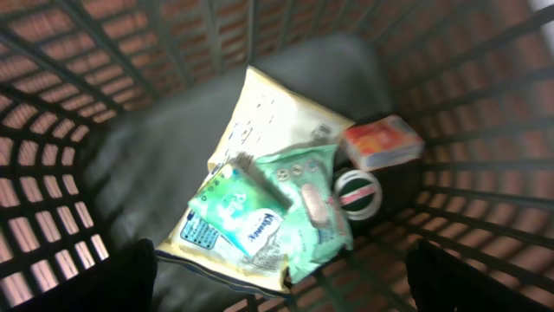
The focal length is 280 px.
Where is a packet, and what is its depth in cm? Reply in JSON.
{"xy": [297, 169], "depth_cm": 28.0}
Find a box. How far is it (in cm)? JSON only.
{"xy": [383, 143], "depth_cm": 30.3}
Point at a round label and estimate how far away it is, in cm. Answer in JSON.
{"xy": [358, 191], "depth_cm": 31.7}
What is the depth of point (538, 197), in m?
0.215
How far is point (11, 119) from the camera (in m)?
0.199
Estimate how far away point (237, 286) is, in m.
0.262
